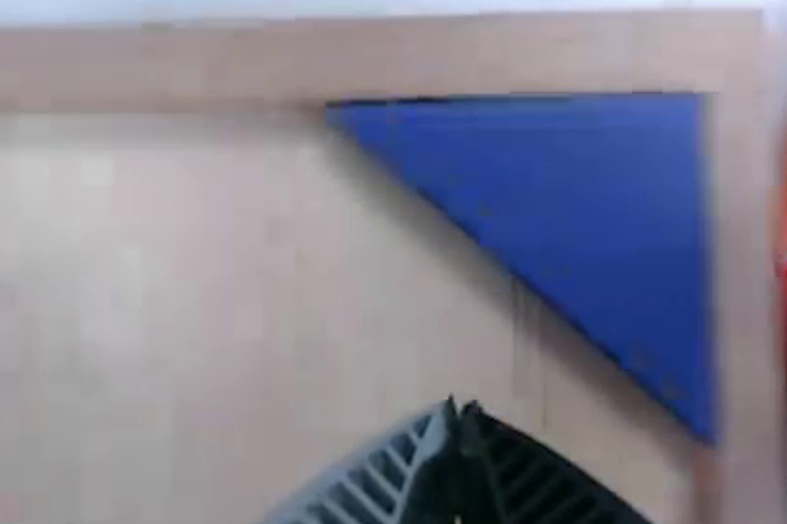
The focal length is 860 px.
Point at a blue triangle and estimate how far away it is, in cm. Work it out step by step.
Position in the image: (579, 190)
Endpoints: (520, 277), (679, 94)
Apparent span = sqrt((679 - 520)^2 + (277 - 94)^2) = 242 px
Actual span ≈ 3.4 cm
Distance from the camera = focal length * actual span / apparent span = 860 * 3.4 / 242 = 12.1 cm
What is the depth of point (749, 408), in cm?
12.9
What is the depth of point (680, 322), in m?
0.12
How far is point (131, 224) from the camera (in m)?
0.12
